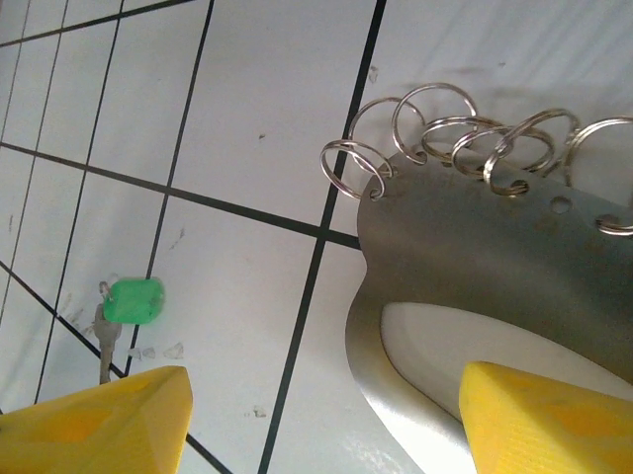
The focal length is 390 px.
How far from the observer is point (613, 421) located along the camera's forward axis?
0.066 m

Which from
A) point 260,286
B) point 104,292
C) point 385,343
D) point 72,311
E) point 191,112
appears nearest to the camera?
point 385,343

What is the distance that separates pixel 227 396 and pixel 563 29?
0.162 m

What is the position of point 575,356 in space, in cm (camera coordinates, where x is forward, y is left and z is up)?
(8.9, -6.0, -2.7)

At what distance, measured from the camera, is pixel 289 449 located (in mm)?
135

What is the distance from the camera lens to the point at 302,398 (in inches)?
5.27

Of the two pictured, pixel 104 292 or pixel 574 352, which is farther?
pixel 104 292

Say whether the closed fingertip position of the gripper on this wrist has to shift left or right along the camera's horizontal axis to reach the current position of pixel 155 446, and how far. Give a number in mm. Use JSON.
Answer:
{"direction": "left", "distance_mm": 34}

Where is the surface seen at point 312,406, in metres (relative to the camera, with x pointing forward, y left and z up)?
(0.131, 0.001, -0.056)

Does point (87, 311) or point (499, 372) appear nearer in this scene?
point (499, 372)

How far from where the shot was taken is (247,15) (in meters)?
0.173

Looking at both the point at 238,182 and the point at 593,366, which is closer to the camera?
the point at 593,366

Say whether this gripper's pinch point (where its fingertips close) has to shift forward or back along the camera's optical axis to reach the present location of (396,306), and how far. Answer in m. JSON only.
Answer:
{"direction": "forward", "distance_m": 0.024}

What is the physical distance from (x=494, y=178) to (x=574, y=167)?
0.018 m

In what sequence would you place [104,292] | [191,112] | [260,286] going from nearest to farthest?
[260,286] < [191,112] < [104,292]

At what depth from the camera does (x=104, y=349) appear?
0.699 feet

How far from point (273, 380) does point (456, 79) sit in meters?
0.117

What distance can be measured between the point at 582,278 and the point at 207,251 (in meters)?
0.137

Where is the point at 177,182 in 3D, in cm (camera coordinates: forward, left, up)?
(19.1, 6.8, 2.9)

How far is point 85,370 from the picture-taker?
227 millimetres

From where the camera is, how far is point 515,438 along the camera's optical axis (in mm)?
68

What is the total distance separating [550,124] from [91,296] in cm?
24.4

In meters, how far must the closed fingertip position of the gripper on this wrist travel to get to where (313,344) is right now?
0.040

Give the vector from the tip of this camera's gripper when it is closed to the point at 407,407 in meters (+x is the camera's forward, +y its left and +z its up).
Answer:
(0.018, -0.024, -0.013)

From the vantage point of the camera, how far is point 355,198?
5.09 inches

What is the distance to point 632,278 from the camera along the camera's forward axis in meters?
0.084

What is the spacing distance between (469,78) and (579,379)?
8.3 centimetres
